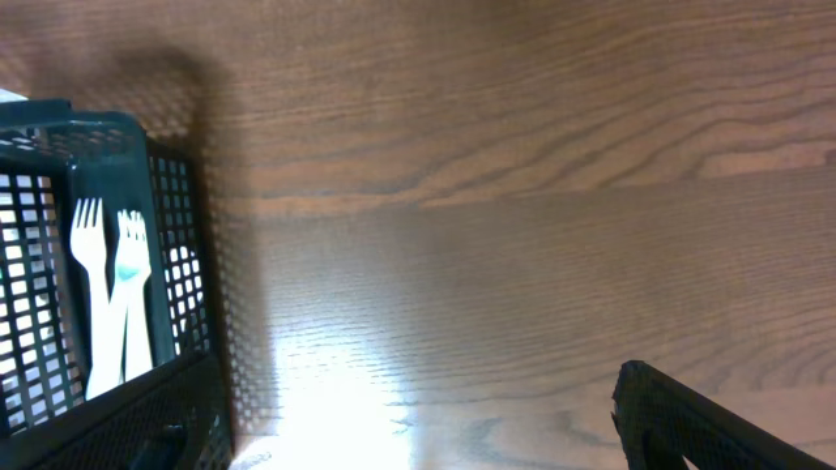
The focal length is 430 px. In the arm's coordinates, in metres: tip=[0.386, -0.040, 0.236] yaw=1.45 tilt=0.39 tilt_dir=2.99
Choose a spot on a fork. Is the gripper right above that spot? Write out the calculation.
Fork: pixel (88, 247)
Going straight down, the gripper lands at: (411, 264)
Gap right in the image ≈ -0.255 m
Gap up in the image ≈ 0.013 m
Image right, in the arm's axes = (cos(yaw), sin(yaw)) = (cos(1.45), sin(1.45)) = (0.121, 0.993)
Image up, in the arm's axes = (-sin(yaw), cos(yaw)) = (-0.993, 0.121)
Move = gap right * image right + gap up * image up = -0.255 * (0.121, 0.993) + 0.013 * (-0.993, 0.121) = (-0.044, -0.252) m
Target = tip + move = (0.386, -0.040) + (-0.044, -0.252) = (0.342, -0.292) m
Length of the move = sqrt((-0.044)^2 + (-0.252)^2) = 0.256 m
Lined up (within 0.02 m)? 0.256 >= 0.02, so no
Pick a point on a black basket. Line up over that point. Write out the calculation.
Black basket: pixel (76, 154)
Going straight down, the gripper lands at: (411, 264)
Gap right in the image ≈ -0.252 m
Gap up in the image ≈ 0.083 m
Image right, in the arm's axes = (cos(yaw), sin(yaw)) = (cos(1.45), sin(1.45)) = (0.121, 0.993)
Image up, in the arm's axes = (-sin(yaw), cos(yaw)) = (-0.993, 0.121)
Move = gap right * image right + gap up * image up = -0.252 * (0.121, 0.993) + 0.083 * (-0.993, 0.121) = (-0.113, -0.240) m
Target = tip + move = (0.386, -0.040) + (-0.113, -0.240) = (0.273, -0.280) m
Length of the move = sqrt((-0.113)^2 + (-0.240)^2) = 0.265 m
Lined up before moving (within 0.02 m)? 0.265 >= 0.02, so no
